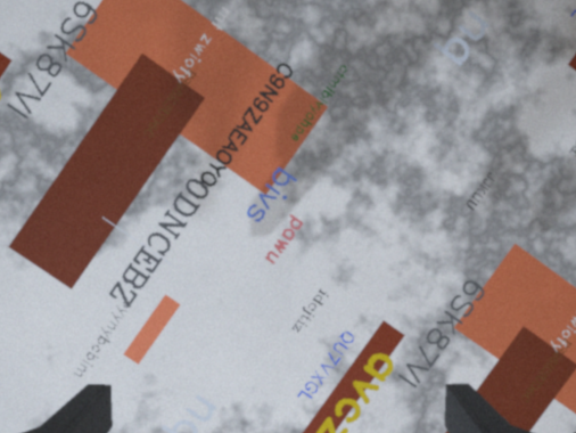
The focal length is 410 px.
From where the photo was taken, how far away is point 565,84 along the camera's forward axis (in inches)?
6.89

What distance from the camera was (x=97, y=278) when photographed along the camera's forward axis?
18.0 centimetres

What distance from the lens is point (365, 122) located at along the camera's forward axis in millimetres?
176

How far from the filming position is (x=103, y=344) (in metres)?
0.182

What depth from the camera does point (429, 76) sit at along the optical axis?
6.87 inches

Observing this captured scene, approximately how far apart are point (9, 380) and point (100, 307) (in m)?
0.051

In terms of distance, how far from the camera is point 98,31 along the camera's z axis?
17.2cm

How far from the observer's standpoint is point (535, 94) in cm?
17.5

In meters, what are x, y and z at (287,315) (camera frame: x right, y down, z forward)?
(0.000, 0.043, 0.181)

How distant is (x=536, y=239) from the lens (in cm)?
18.0

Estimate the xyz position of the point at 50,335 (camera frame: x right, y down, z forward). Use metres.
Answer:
(-0.103, 0.052, 0.181)

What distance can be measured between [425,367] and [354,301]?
0.145ft

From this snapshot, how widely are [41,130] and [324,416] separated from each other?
0.575ft

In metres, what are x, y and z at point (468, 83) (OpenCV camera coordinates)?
(0.079, -0.058, 0.175)

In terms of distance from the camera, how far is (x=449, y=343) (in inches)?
7.20

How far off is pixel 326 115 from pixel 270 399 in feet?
0.420

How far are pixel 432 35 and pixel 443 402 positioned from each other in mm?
163
